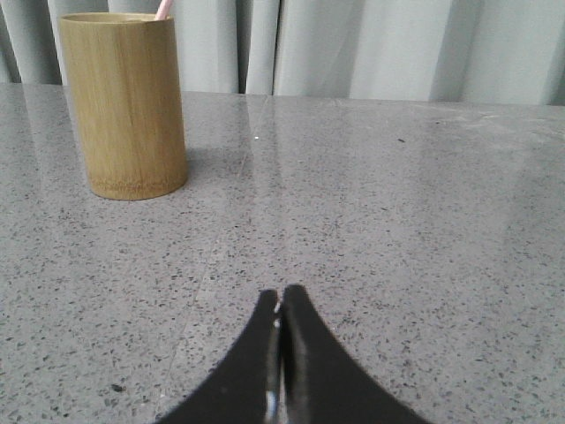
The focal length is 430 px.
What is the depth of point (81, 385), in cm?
18.7
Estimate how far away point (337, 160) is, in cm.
43.0
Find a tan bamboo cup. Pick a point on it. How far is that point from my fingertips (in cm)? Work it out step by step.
Where the fingertips would meet: pixel (290, 321), depth ≈ 11.7 cm
Tan bamboo cup: pixel (120, 55), depth ≈ 28.6 cm
Forward = object depth - fingertip depth = 28.6 - 11.7 = 16.9 cm
Right of the fingertips ≈ -10.7 cm
Down from the fingertips ≈ -12.8 cm
Distance = √(forward² + right² + down²) = √(16.9² + (-10.7)² + (-12.8)²) = 23.7 cm
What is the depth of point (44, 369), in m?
0.194
